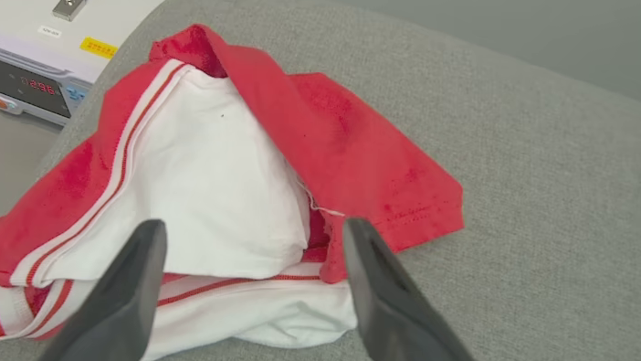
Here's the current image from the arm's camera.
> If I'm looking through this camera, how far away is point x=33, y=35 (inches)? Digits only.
20.9
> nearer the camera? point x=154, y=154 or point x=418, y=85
point x=154, y=154
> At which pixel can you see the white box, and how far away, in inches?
x=84, y=9, 22.4 inches
